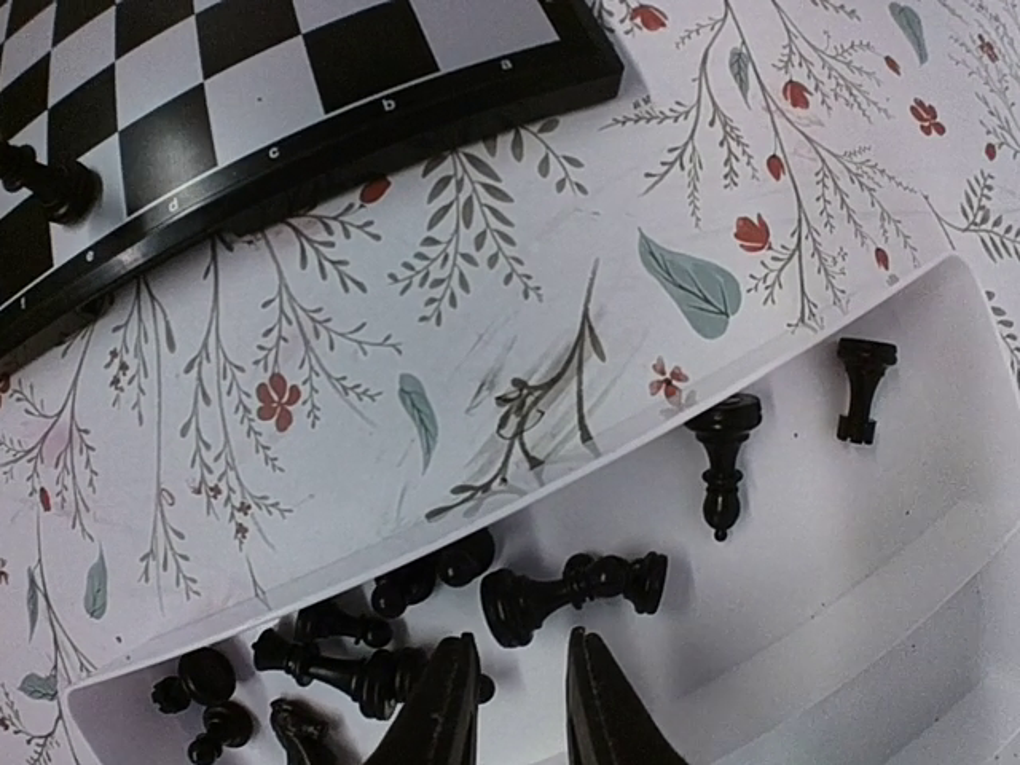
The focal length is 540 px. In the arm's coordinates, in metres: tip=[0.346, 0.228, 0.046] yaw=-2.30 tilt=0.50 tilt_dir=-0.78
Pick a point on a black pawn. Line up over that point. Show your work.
Black pawn: at (518, 604)
Going straight down, the gripper lands at: (517, 617)
Error right in the picture ≈ 0.000 m
Error up in the picture ≈ 0.003 m
Picture right, in the arm's axes = (cos(yaw), sin(yaw)) = (cos(-2.30), sin(-2.30)) = (-0.666, -0.746)
Picture up, in the arm's axes = (-sin(yaw), cos(yaw)) = (0.746, -0.666)
Move = error right * picture right + error up * picture up = 0.000 * (-0.666, -0.746) + 0.003 * (0.746, -0.666) = (0.002, -0.002) m
Target = tip + move = (0.346, 0.228) + (0.002, -0.002) = (0.348, 0.226) m
Length of the move = sqrt(0.002^2 + (-0.002)^2) = 0.003 m
Lined up to begin with (within 0.02 m)? 0.003 < 0.02, so yes
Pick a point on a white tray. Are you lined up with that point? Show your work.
White tray: at (848, 633)
Going straight down, the gripper lands at: (517, 617)
Error right in the picture ≈ 0.090 m
Error up in the picture ≈ -0.018 m
Picture right, in the arm's axes = (cos(yaw), sin(yaw)) = (cos(-2.30), sin(-2.30)) = (-0.666, -0.746)
Picture up, in the arm's axes = (-sin(yaw), cos(yaw)) = (0.746, -0.666)
Move = error right * picture right + error up * picture up = 0.090 * (-0.666, -0.746) + (-0.018) * (0.746, -0.666) = (-0.073, -0.055) m
Target = tip + move = (0.346, 0.228) + (-0.073, -0.055) = (0.273, 0.173) m
Length of the move = sqrt((-0.073)^2 + (-0.055)^2) = 0.091 m
Lined up (within 0.02 m)? 0.091 >= 0.02, so no
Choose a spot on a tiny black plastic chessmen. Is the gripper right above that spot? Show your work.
Tiny black plastic chessmen: at (866, 359)
Going straight down, the gripper lands at: (517, 617)
Error right in the picture ≈ 0.093 m
Error up in the picture ≈ 0.056 m
Picture right, in the arm's axes = (cos(yaw), sin(yaw)) = (cos(-2.30), sin(-2.30)) = (-0.666, -0.746)
Picture up, in the arm's axes = (-sin(yaw), cos(yaw)) = (0.746, -0.666)
Move = error right * picture right + error up * picture up = 0.093 * (-0.666, -0.746) + 0.056 * (0.746, -0.666) = (-0.020, -0.107) m
Target = tip + move = (0.346, 0.228) + (-0.020, -0.107) = (0.326, 0.121) m
Length of the move = sqrt((-0.020)^2 + (-0.107)^2) = 0.109 m
Lined up (within 0.02 m)? 0.109 >= 0.02, so no
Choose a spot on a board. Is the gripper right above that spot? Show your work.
Board: at (207, 107)
Going straight down, the gripper lands at: (517, 617)
Error right in the picture ≈ -0.082 m
Error up in the picture ≈ 0.132 m
Picture right, in the arm's axes = (cos(yaw), sin(yaw)) = (cos(-2.30), sin(-2.30)) = (-0.666, -0.746)
Picture up, in the arm's axes = (-sin(yaw), cos(yaw)) = (0.746, -0.666)
Move = error right * picture right + error up * picture up = -0.082 * (-0.666, -0.746) + 0.132 * (0.746, -0.666) = (0.153, -0.027) m
Target = tip + move = (0.346, 0.228) + (0.153, -0.027) = (0.499, 0.201) m
Length of the move = sqrt(0.153^2 + (-0.027)^2) = 0.155 m
Lined up (within 0.02 m)? 0.155 >= 0.02, so no
